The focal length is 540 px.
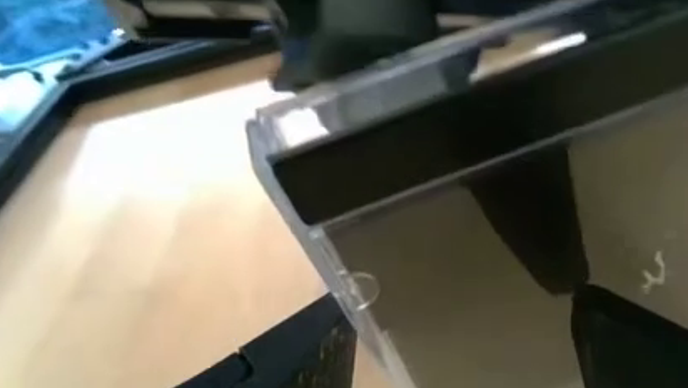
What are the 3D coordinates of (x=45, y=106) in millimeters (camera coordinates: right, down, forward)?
(-239, -70, 468)

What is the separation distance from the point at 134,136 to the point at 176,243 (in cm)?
14.8

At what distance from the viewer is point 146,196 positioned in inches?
13.49

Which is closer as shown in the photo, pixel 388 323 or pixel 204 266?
pixel 388 323

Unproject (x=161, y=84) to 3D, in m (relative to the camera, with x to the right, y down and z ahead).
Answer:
(-0.149, -0.090, 0.469)

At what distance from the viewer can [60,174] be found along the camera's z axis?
403 mm

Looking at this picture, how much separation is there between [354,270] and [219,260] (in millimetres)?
199

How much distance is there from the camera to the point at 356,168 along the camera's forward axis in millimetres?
71

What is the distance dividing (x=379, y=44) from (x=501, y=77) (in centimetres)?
3.9

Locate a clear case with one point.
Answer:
[531, 250]

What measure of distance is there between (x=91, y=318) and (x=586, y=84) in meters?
0.267

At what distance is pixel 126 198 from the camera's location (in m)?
0.351

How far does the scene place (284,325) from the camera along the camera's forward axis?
8.8 centimetres

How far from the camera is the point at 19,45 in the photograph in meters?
3.304

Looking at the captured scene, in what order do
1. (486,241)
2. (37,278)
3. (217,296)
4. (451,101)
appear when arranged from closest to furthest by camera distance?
(451,101) → (486,241) → (217,296) → (37,278)

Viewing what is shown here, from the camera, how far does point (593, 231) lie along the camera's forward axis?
0.320ft

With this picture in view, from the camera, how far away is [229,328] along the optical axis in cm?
23.8

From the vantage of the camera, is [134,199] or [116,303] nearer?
[116,303]
